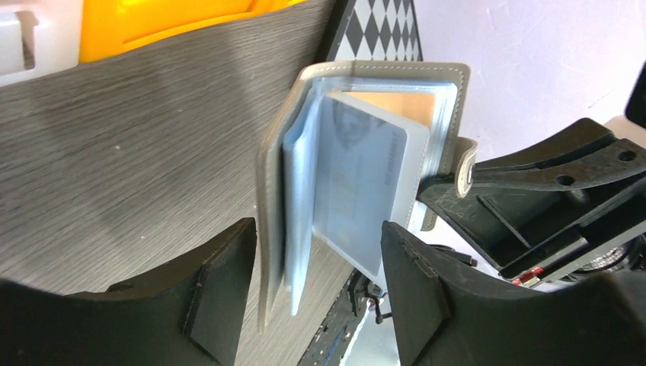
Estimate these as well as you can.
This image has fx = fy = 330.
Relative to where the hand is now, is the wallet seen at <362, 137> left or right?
Right
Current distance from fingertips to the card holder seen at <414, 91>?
About 7.9 cm
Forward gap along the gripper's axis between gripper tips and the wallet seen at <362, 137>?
About 2.7 cm
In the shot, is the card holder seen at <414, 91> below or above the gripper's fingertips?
Above
